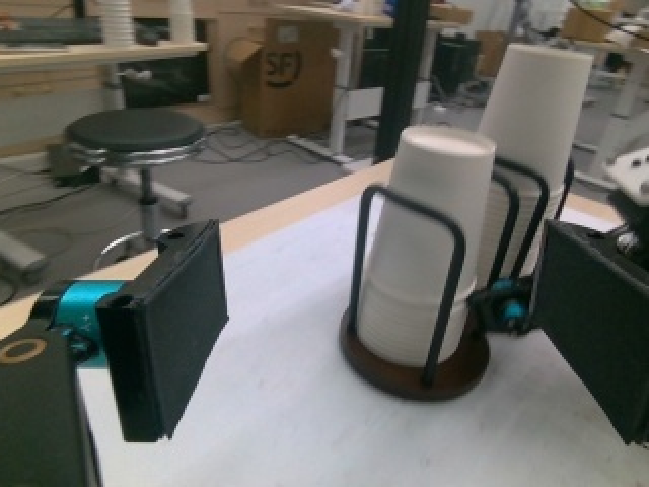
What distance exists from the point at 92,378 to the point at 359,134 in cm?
260.6

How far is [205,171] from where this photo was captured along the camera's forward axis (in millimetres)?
2113

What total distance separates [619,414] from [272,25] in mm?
2539

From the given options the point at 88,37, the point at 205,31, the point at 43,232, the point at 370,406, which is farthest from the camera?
the point at 205,31

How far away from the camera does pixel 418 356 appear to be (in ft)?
0.92

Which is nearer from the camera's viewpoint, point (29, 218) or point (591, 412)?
point (591, 412)

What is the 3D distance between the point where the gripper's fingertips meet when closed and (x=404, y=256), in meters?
0.15

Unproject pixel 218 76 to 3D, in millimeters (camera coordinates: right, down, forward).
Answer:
(-624, -986, 2595)

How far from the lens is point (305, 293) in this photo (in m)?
0.37

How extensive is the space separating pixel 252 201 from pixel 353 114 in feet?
2.65

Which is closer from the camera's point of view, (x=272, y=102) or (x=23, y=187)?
(x=23, y=187)

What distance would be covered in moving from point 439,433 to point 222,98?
270.4cm

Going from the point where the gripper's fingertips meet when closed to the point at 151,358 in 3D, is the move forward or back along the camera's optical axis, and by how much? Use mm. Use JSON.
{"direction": "back", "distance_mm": 42}

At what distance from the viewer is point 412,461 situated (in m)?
0.24

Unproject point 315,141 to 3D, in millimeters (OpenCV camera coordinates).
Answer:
(-51, -598, 2566)

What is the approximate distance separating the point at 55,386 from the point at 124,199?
1.93m

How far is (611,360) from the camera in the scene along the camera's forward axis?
7.7 centimetres

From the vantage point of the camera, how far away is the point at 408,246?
0.831 ft

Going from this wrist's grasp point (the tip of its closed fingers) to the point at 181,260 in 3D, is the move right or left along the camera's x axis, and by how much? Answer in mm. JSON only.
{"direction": "left", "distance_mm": 41}

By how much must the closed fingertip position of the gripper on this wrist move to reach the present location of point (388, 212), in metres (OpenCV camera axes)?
(0.024, -0.025, 0.149)

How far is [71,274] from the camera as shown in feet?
4.47

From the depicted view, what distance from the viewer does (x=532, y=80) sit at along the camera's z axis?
10.72 inches

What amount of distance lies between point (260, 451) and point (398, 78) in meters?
1.31

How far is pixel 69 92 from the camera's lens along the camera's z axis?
1625mm

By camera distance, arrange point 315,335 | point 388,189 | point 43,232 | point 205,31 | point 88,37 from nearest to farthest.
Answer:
point 388,189, point 315,335, point 88,37, point 43,232, point 205,31

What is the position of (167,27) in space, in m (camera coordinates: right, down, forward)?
(-0.795, -1.097, 2.237)
